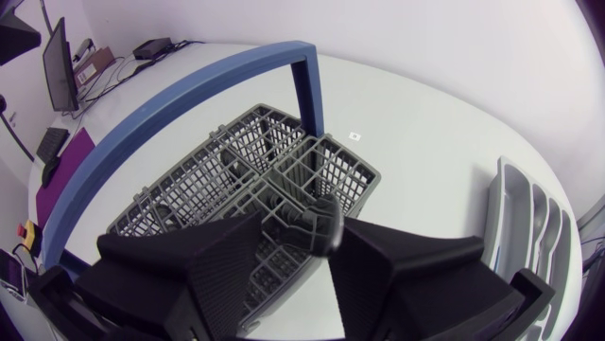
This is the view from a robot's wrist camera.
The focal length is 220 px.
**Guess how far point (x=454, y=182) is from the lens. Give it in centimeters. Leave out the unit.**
27.6

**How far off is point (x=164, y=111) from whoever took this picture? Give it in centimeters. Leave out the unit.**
7.3

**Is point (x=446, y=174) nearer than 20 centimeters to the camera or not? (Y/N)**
N

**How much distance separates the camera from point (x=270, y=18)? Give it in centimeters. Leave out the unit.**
53.2

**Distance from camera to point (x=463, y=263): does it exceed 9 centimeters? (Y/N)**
N

